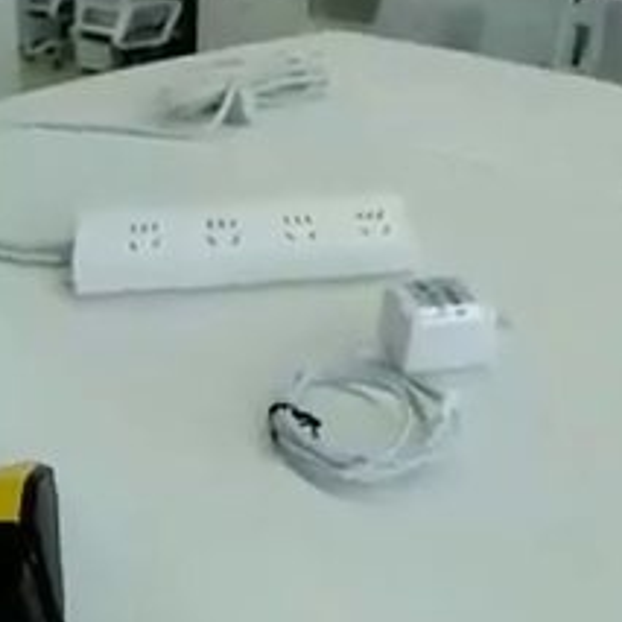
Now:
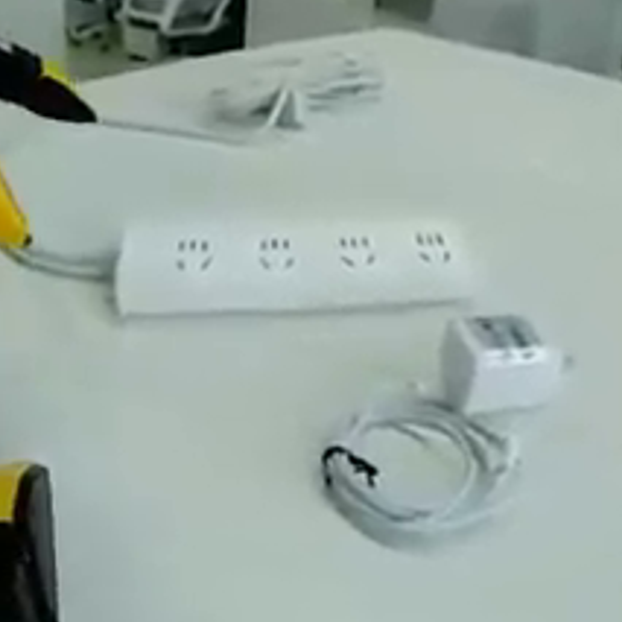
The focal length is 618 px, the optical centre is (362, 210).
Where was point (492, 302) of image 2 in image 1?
[429, 269]
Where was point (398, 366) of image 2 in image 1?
[340, 331]
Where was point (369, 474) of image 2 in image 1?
[313, 426]
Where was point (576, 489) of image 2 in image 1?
[515, 438]
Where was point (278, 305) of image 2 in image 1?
[226, 281]
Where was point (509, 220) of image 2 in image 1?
[450, 201]
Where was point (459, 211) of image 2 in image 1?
[401, 194]
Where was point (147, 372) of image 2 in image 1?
[103, 345]
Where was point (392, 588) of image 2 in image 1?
[338, 530]
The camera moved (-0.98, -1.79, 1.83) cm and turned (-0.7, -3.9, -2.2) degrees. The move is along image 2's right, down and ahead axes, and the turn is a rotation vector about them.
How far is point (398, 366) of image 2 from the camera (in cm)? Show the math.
Same point in image 1: (340, 331)
Lens distortion: small
With the camera's turn undone = (340, 331) rotated by (0.7, 3.9, 2.2) degrees = (378, 323)
Parallax in y = 323 − 366 = -43 px
Pixels from centre = 323 − 210 = 113 px
Depth = (focal length × move down − pixels from centre × move ahead) ÷ parallax = (618 × (-1.79) − 113 × 1.83) ÷ (-43) = (-1106.22 − 206.79) ÷ (-43) = -1313.01 ÷ (-43) = 30.5 cm
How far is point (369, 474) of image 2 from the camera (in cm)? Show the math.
Same point in image 1: (313, 426)
Lens distortion: too large to triangulate
Depth ≈ 22.5 cm
